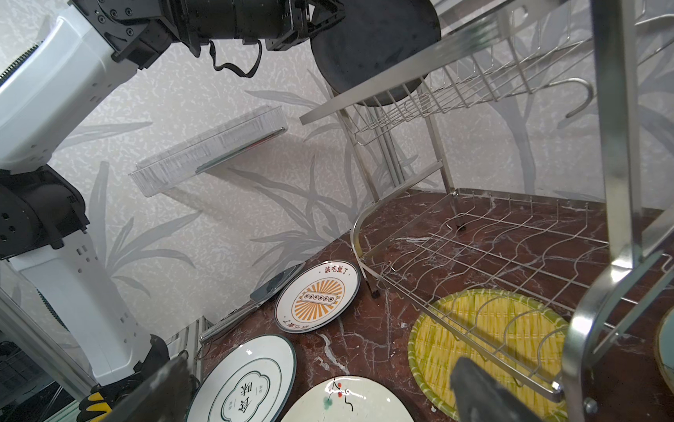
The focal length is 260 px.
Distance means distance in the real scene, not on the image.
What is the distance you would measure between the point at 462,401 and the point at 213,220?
2.354 feet

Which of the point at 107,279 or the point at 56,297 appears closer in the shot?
the point at 56,297

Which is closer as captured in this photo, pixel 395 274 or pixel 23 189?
pixel 23 189

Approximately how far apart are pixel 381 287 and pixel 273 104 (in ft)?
1.75

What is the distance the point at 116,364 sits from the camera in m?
0.33

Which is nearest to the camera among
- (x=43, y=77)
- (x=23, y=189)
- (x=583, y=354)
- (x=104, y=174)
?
(x=583, y=354)

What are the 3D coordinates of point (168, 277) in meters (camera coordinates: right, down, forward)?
(-0.451, 0.166, 0.668)

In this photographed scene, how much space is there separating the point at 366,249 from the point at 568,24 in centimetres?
50.0

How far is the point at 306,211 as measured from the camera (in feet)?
2.67

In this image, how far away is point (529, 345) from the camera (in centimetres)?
31.6

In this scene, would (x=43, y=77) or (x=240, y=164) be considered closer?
(x=43, y=77)

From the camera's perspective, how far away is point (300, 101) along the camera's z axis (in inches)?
29.95

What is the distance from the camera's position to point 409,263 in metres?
0.55

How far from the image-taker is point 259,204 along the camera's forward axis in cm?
74.6

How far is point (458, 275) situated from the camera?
1.525 feet

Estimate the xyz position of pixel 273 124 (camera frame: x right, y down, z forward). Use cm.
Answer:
(-15.8, -19.6, 64.2)

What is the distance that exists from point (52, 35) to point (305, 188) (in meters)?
0.60

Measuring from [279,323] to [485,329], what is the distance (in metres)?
0.35

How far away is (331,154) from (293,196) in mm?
172

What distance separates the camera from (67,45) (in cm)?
24.5

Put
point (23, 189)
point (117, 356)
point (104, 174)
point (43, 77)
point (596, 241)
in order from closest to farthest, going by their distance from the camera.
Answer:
point (43, 77), point (23, 189), point (117, 356), point (596, 241), point (104, 174)

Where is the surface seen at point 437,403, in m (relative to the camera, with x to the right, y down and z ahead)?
(0.108, 0.194, 0.289)

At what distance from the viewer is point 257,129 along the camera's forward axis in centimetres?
63.0
